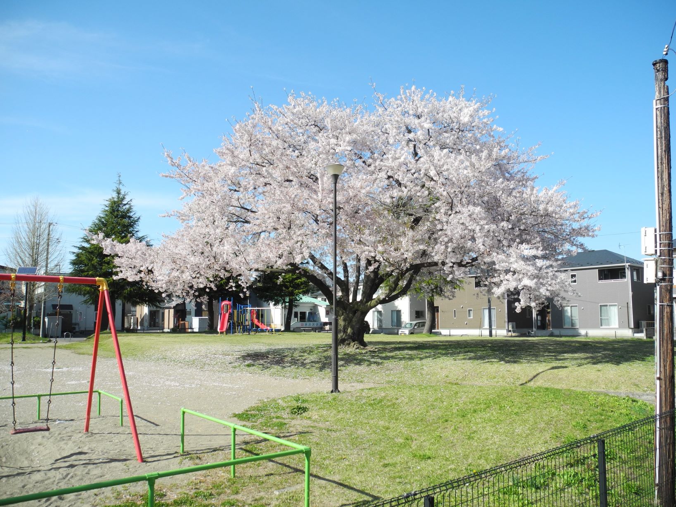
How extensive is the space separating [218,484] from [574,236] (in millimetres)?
19613

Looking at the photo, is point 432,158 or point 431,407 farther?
point 432,158

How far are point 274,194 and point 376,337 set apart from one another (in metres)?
19.1

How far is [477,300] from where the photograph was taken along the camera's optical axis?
46.9 metres

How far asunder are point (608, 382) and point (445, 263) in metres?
7.61

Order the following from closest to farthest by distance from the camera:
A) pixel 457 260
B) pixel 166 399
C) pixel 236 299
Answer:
1. pixel 166 399
2. pixel 457 260
3. pixel 236 299

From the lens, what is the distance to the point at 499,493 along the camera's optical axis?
587cm

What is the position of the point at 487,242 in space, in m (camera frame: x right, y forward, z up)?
(5.31, 18.56, 0.40)

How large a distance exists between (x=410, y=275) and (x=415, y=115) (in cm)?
687

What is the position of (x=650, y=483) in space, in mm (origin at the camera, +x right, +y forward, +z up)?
(4593, 7670, -3386)

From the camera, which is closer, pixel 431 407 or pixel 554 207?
pixel 431 407

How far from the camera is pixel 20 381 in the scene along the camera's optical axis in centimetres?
1715

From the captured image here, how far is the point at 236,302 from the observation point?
5481 centimetres

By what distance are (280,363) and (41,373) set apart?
8.84 meters

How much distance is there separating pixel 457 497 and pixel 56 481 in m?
5.40

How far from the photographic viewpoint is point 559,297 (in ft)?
66.8

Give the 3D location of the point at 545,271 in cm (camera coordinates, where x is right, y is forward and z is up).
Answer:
(727, 1827, -62)

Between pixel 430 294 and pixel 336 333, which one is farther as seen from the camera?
pixel 430 294

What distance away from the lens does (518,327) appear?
46381mm

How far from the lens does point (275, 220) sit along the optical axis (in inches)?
784

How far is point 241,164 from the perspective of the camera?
840 inches

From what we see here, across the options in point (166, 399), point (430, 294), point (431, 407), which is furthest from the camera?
point (430, 294)

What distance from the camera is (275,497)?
661 centimetres
